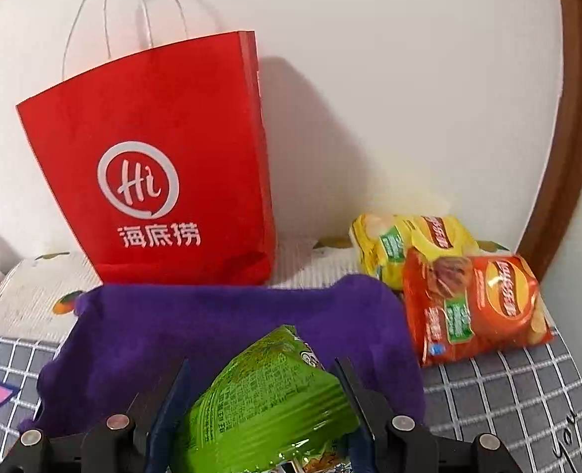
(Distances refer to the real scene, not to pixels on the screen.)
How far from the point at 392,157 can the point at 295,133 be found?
5.13 inches

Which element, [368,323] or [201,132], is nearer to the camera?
[201,132]

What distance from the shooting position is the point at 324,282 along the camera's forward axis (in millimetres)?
360

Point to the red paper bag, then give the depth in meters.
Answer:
[165, 170], 0.249 meters

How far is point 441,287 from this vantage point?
0.27m

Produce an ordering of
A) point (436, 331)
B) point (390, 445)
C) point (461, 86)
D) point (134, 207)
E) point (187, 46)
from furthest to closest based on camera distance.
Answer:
point (461, 86) > point (134, 207) > point (436, 331) > point (187, 46) > point (390, 445)

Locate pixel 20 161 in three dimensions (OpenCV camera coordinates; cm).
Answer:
(-41.0, -14.0, 33.1)

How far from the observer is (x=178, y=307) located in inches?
11.79

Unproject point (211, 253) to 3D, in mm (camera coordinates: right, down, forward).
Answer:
(-82, 17, 309)

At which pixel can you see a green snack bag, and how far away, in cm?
(269, 409), 7.0 cm

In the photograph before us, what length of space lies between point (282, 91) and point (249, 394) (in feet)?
1.09

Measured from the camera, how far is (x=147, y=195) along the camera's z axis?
0.863ft

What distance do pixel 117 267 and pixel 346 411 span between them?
337 millimetres

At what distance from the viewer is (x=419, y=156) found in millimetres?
380

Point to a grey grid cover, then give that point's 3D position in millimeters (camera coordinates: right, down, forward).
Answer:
[504,394], at (221, 144, 222)

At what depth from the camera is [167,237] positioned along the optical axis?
0.30m

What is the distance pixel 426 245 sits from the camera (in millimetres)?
331

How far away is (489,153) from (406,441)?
44.7 centimetres

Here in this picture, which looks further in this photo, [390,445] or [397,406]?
[397,406]

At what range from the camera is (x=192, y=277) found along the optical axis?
328 millimetres
